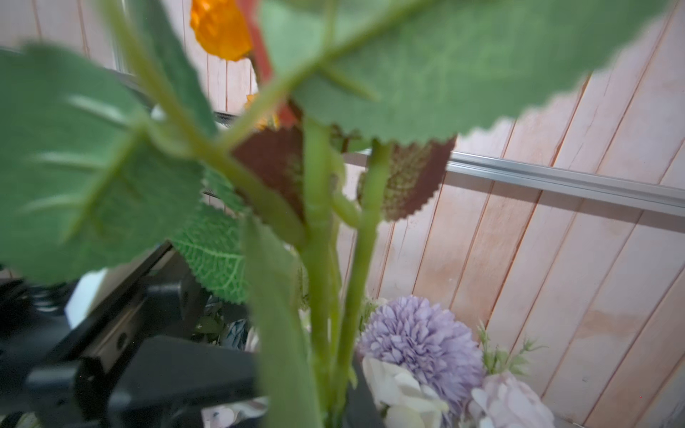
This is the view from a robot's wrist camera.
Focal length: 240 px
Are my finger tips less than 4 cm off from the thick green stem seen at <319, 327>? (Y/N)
Y
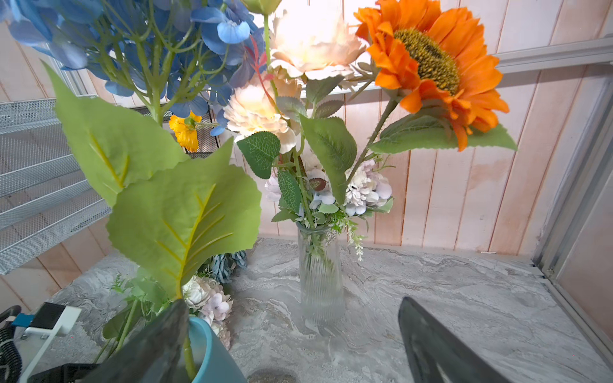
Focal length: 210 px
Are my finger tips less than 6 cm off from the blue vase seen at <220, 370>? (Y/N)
N
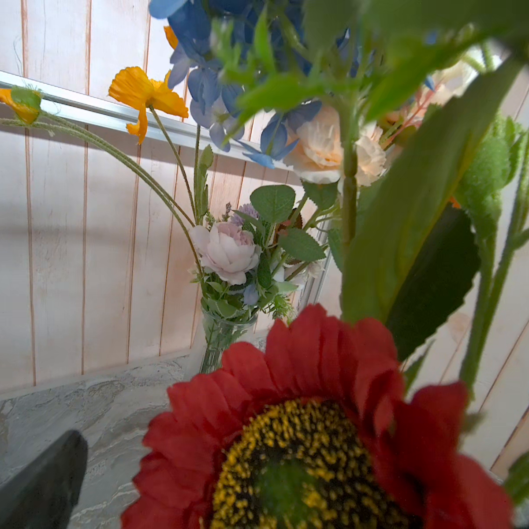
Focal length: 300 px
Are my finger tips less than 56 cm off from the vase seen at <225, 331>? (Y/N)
Y
